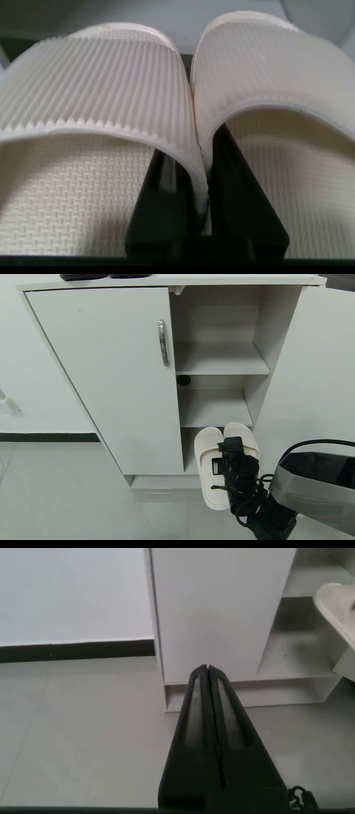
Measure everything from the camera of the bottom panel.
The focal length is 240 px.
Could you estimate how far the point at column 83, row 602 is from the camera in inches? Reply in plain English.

The camera is separated from the point at column 83, row 602 by 23.9 in.

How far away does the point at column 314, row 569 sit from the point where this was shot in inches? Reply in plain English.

The point at column 314, row 569 lies at roughly 18.9 in from the camera.

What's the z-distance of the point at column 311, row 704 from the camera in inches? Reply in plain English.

The distance between the lens and the point at column 311, row 704 is 24.6 in.

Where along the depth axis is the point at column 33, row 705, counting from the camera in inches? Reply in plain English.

From the look of it, the point at column 33, row 705 is 24.9 in from the camera.

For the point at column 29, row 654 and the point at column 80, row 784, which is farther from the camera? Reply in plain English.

As for the point at column 29, row 654 and the point at column 80, row 784, the farther away is the point at column 29, row 654.

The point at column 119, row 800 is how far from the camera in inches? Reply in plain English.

The camera is separated from the point at column 119, row 800 by 19.5 in.

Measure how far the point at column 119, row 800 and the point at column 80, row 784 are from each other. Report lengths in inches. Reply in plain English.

The distance of the point at column 119, row 800 from the point at column 80, row 784 is about 3.7 in.

